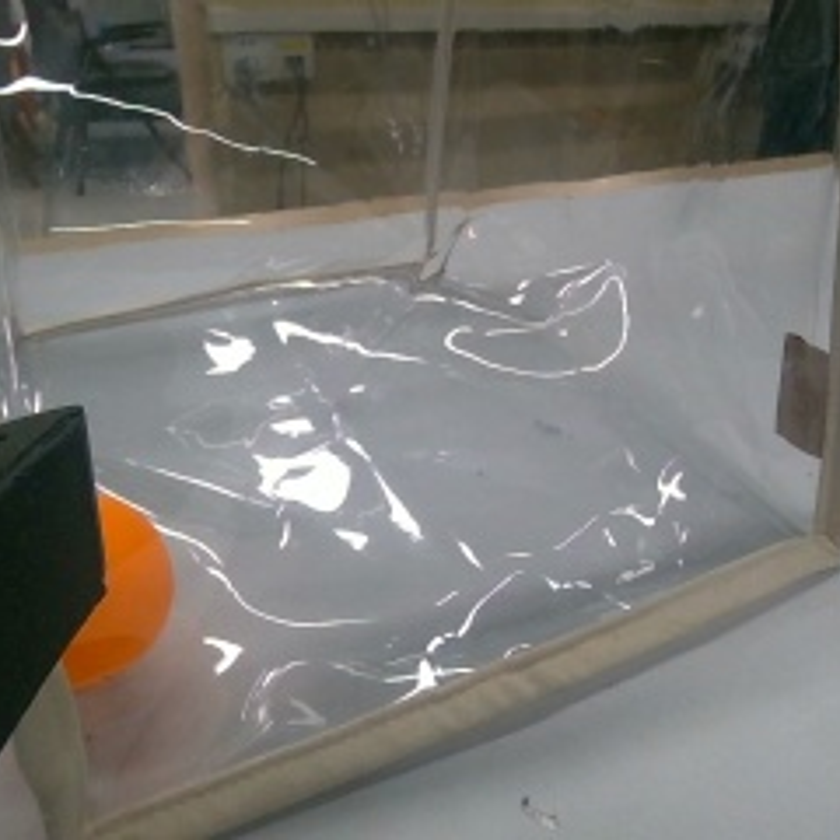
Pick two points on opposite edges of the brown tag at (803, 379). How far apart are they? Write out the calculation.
Actual size ≈ 2.9 cm
Opposite edges: (799, 444), (807, 340)
Apparent size = √((807 − 799)² + (444 − 340)²) = 104 px
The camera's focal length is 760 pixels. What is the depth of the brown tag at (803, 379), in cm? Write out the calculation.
Distance = focal length × actual size / apparent size = 760 × 2.9 / 104 = 21.2 cm
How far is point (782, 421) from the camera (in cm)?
21.9
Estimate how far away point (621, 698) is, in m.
0.174
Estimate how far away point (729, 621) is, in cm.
19.3
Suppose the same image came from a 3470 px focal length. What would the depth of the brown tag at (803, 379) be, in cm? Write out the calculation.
Distance = focal length × actual size / apparent size = 3470 × 2.9 / 104 = 96.8 cm
